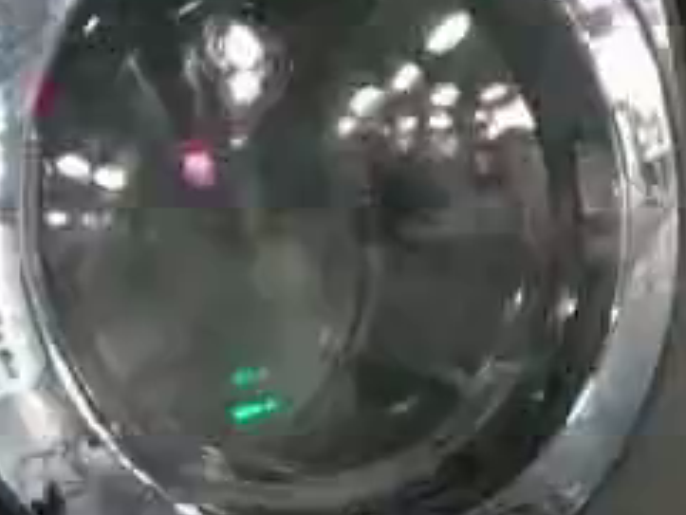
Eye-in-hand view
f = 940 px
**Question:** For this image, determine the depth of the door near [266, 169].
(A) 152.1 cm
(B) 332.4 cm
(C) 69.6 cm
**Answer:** C

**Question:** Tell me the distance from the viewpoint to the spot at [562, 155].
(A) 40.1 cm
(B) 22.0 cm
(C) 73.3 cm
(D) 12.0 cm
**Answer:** C

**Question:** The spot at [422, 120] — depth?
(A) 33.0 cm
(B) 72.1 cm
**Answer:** B

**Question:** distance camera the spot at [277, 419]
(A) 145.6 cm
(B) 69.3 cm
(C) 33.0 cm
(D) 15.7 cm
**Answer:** B

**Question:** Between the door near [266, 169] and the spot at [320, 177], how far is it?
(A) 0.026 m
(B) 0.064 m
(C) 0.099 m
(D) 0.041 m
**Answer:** D

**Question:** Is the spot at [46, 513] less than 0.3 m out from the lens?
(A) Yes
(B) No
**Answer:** B

